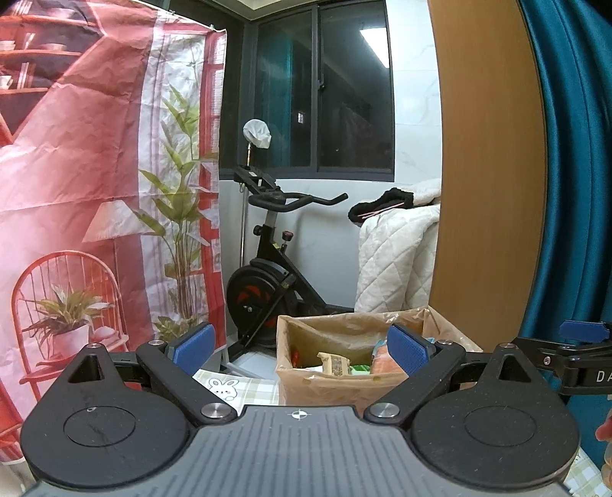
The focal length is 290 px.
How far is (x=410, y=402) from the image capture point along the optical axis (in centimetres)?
6.2

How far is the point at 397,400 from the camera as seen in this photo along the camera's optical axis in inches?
2.50

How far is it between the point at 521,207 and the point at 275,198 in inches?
37.48

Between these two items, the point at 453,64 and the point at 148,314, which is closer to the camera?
the point at 453,64

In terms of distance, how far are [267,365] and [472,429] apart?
158.6 centimetres

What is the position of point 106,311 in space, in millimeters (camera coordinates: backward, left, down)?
(-794, 661, 177)

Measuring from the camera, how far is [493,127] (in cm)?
57.6

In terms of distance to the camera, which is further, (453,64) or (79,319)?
(79,319)

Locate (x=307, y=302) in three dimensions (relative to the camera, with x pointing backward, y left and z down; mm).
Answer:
(-1388, -26, 209)

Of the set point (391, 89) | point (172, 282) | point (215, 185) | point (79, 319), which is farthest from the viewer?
point (391, 89)

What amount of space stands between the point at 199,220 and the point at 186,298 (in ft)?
1.071

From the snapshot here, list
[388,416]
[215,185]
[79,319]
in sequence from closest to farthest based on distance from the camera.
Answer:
1. [388,416]
2. [79,319]
3. [215,185]

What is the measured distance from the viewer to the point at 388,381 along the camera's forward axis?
1.084 feet

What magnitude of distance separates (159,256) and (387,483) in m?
1.081

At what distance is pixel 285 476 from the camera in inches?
1.60

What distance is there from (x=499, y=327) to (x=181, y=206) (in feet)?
3.860

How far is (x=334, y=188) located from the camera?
1490 millimetres

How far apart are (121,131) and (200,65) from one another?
46.4 cm

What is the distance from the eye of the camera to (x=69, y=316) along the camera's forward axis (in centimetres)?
66.1

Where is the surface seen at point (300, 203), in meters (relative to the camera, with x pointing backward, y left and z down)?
(-1.088, 0.006, -0.214)

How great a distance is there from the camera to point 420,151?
1.194 metres

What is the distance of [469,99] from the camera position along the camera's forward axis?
1.929 ft

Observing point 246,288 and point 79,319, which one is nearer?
point 79,319
